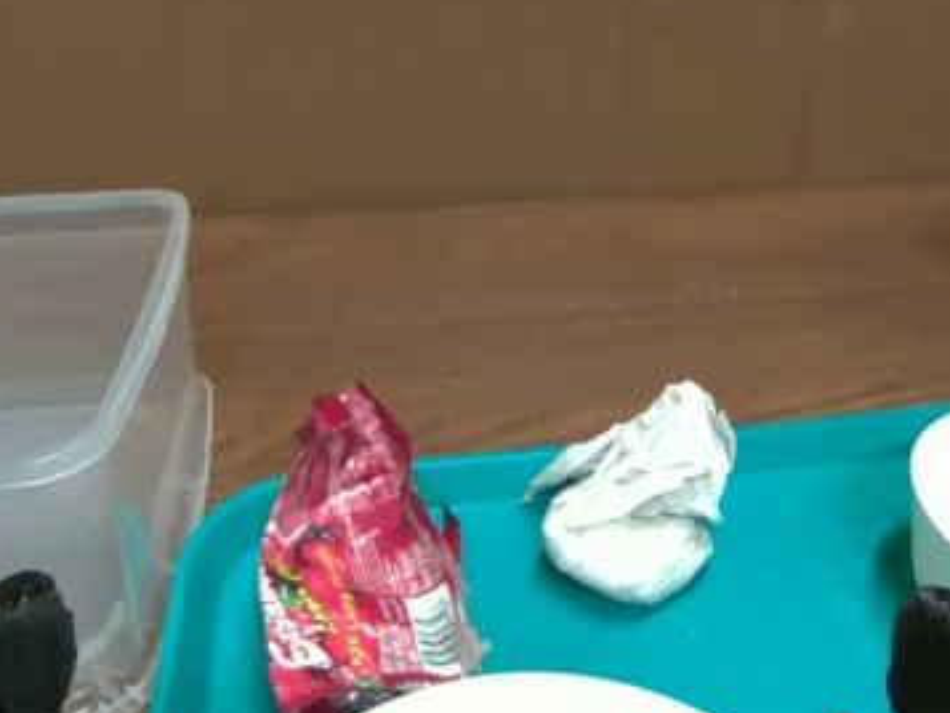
- the red wrapper how wide
- 2.8 inches.
